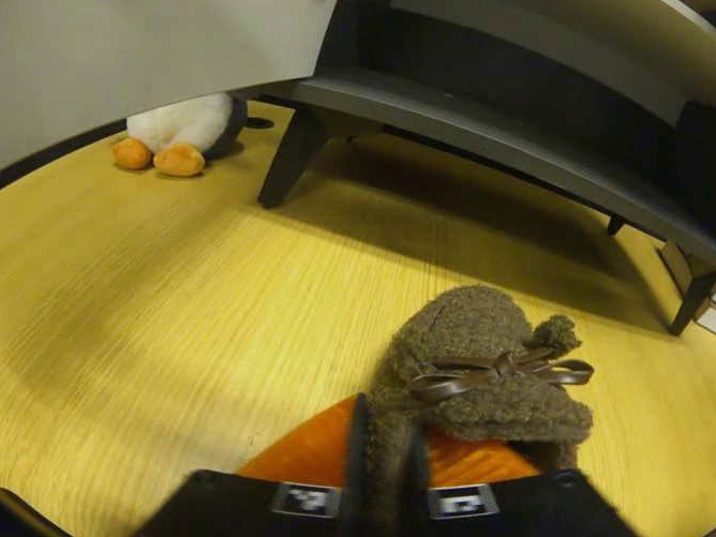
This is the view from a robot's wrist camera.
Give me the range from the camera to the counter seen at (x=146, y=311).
Around 0.172 meters

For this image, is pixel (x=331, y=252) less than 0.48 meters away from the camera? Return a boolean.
True

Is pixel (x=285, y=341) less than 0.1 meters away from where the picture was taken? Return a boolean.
False

